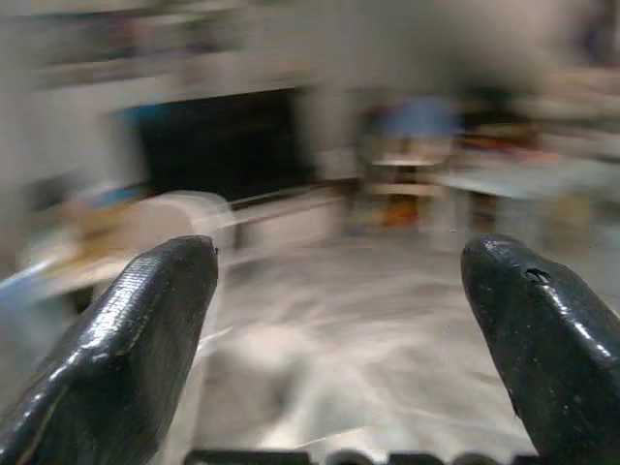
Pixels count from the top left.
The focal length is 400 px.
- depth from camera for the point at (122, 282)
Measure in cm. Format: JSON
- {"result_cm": 7.4}
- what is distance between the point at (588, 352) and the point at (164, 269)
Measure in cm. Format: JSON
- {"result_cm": 7.2}
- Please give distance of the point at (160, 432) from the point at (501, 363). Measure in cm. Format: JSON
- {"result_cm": 6.7}
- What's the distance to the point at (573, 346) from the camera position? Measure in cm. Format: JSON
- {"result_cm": 6.1}
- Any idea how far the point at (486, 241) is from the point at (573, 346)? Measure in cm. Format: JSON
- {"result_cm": 3.4}
